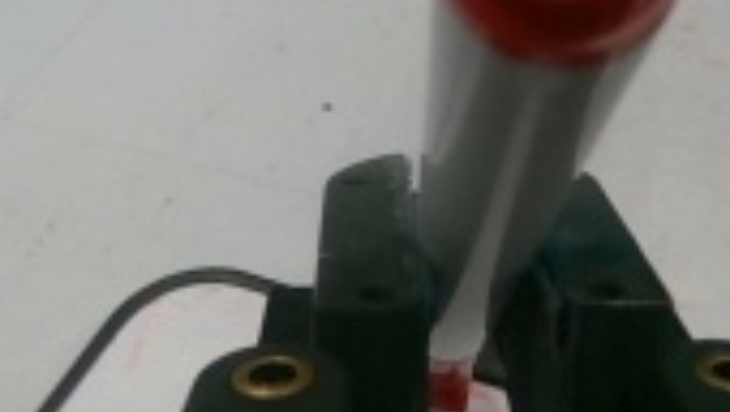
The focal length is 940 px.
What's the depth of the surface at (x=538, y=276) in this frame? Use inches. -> 3.5 inches
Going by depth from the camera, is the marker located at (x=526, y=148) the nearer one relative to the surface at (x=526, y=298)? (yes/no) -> yes
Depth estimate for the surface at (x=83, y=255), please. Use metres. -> 0.195 metres
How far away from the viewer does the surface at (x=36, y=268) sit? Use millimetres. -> 194 millimetres
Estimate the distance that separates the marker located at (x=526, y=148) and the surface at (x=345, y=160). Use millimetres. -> 142 millimetres
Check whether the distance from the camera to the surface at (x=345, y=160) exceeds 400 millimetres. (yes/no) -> no
